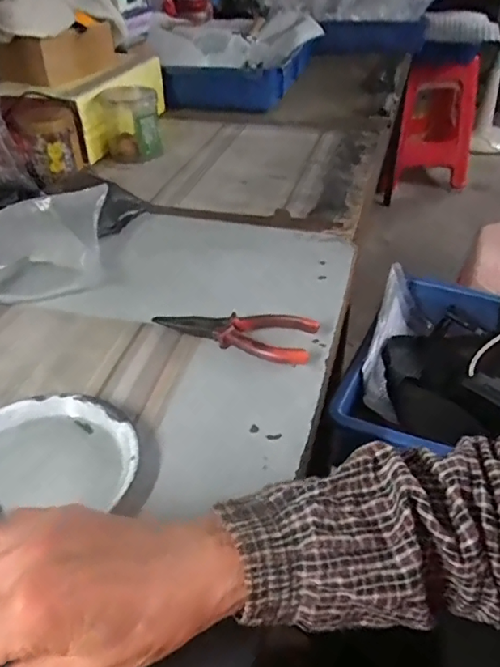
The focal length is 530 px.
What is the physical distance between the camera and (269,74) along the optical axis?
1010 millimetres

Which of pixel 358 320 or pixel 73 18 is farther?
pixel 358 320

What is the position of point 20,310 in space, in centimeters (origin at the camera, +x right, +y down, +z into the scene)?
(-22.1, -2.2, 51.6)

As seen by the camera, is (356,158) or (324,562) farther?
(356,158)

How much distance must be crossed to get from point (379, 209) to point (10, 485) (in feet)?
7.791

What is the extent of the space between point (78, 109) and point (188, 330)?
1.603ft

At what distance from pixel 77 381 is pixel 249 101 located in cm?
81.5

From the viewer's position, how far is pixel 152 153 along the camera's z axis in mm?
829

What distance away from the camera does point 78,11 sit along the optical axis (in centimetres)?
84.4

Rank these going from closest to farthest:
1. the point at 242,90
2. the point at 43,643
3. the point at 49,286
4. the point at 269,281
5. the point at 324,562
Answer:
the point at 43,643
the point at 324,562
the point at 49,286
the point at 269,281
the point at 242,90

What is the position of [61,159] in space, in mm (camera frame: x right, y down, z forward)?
(-261, -241, 737)

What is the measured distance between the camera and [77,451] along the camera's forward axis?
38.0 cm

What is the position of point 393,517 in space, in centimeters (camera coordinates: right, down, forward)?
(7.4, 9.4, 27.4)

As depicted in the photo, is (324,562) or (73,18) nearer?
(324,562)

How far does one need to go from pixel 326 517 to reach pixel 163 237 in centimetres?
45.1

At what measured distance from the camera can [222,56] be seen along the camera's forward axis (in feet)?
3.919

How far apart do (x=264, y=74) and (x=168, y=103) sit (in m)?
0.212

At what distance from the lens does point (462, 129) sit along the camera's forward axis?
2.597 m

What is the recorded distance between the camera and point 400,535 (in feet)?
0.869

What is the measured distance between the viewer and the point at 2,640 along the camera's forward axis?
0.209 m

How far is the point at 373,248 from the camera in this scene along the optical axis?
172.8cm

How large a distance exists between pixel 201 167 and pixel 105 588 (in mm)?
703

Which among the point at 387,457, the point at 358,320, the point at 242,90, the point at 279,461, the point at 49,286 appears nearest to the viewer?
the point at 387,457
